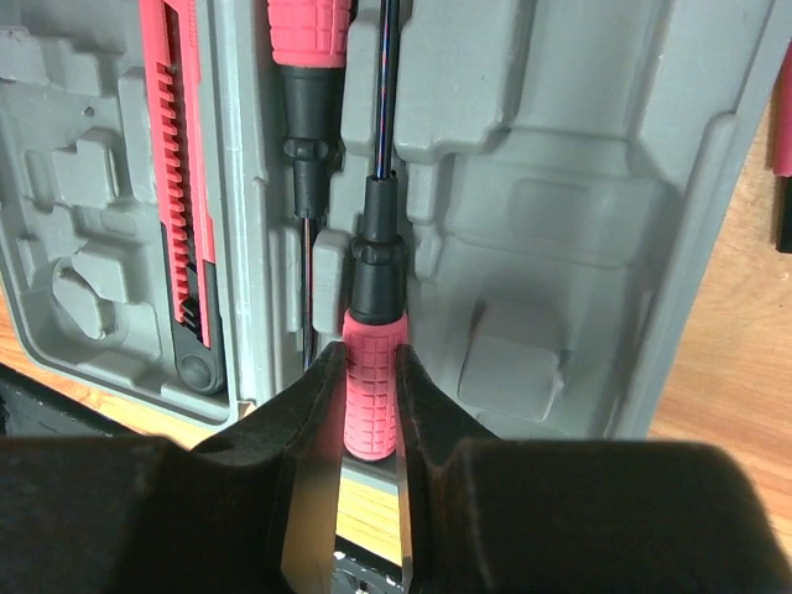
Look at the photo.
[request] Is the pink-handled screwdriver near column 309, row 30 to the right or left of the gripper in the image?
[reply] Left
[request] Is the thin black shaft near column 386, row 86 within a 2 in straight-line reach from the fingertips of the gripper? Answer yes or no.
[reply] No
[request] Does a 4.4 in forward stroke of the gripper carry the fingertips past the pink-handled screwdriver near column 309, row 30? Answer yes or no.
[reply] Yes
